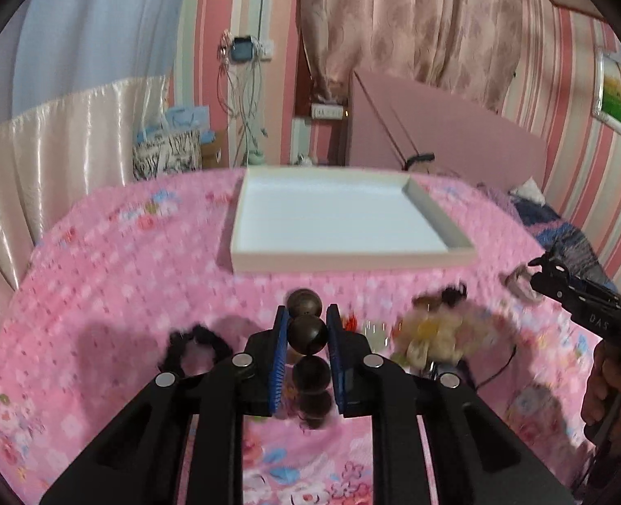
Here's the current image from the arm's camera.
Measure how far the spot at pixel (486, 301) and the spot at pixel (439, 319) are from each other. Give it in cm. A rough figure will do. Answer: 13 centimeters
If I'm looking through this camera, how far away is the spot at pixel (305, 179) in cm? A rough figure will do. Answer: 44 centimeters
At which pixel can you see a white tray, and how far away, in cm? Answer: (339, 219), 38 centimeters
